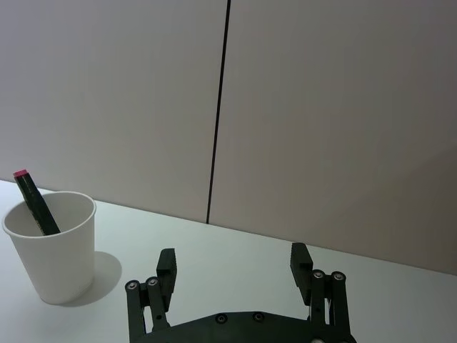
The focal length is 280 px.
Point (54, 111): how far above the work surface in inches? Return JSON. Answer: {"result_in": 5.9}
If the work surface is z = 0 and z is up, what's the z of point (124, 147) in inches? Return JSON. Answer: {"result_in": 4.4}
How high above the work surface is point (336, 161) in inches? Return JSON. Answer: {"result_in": 6.7}
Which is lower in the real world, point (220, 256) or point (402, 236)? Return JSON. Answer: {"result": "point (220, 256)"}
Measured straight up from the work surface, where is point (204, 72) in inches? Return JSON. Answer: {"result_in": 10.1}
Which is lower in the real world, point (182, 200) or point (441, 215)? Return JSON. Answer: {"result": "point (182, 200)"}
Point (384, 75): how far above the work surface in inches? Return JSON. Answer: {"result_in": 11.7}
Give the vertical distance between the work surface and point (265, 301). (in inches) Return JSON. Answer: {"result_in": 0.0}
